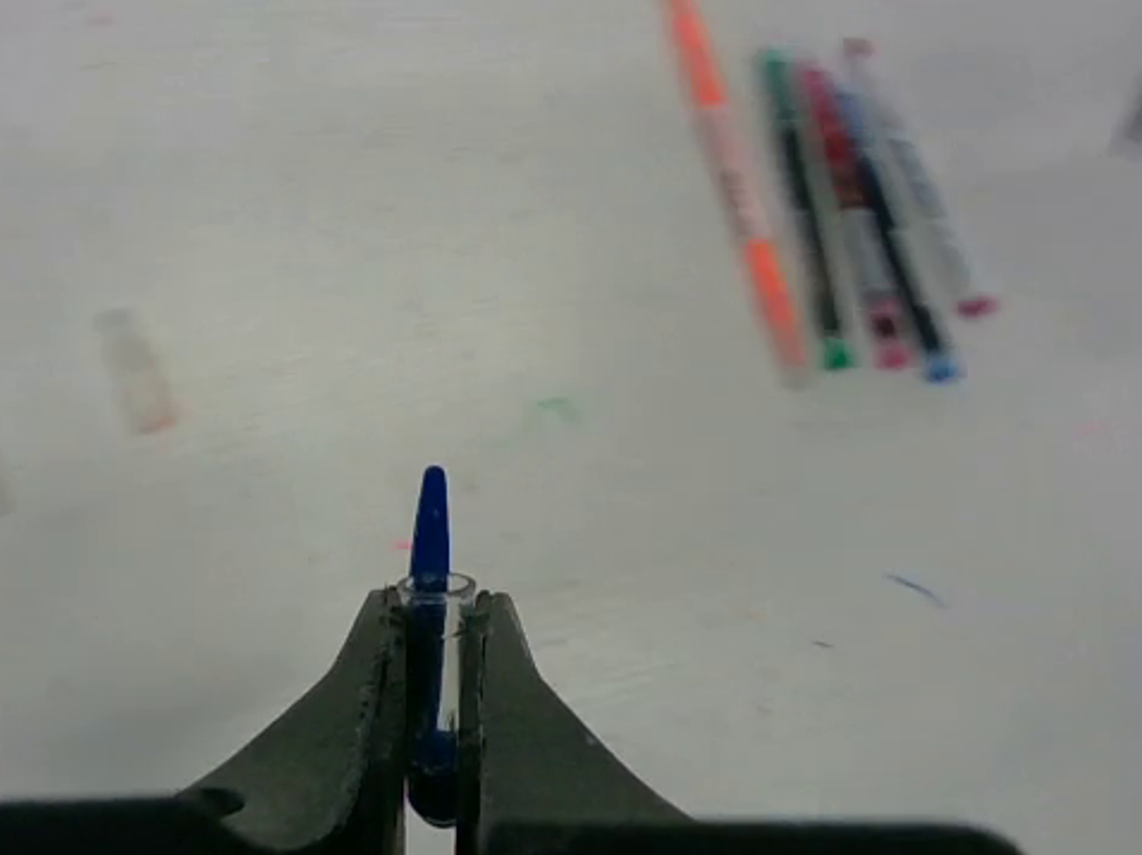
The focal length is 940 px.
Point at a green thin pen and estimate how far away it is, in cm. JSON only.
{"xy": [772, 65], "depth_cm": 34.9}
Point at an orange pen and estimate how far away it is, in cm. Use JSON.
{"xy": [694, 46], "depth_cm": 33.7}
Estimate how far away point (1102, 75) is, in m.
0.41
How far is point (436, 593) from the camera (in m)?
0.14
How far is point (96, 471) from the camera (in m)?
0.25
